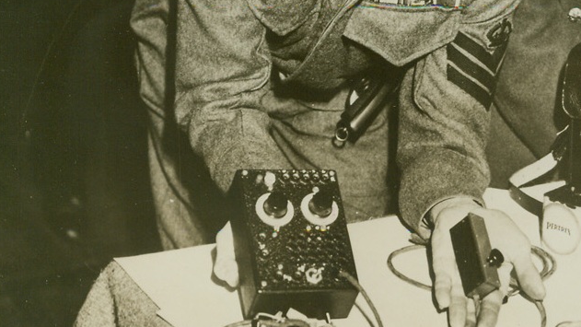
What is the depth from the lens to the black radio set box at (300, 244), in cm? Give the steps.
Opposite edges: (307, 170), (308, 317)
Actual size across the line of sight ≈ 16.7 cm
Apparent size = √((308 - 307)² + (317 - 170)²) = 147 px
Focal length ≈ 860 px
Depth = focal length × actual size / apparent size = 860 × 16.7 / 147 = 97.7 cm
